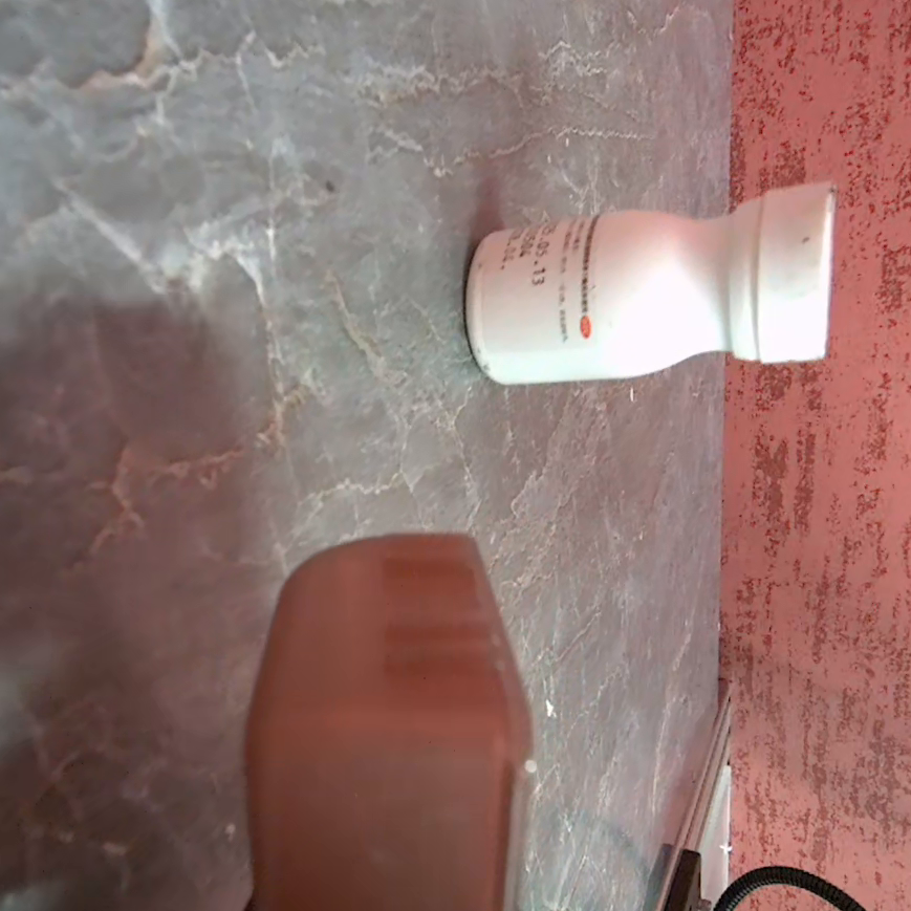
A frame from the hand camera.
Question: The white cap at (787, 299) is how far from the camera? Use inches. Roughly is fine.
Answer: The white cap at (787, 299) sits about 5 inches away.

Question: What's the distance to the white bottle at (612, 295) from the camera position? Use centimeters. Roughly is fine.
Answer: Maybe 15 centimeters.

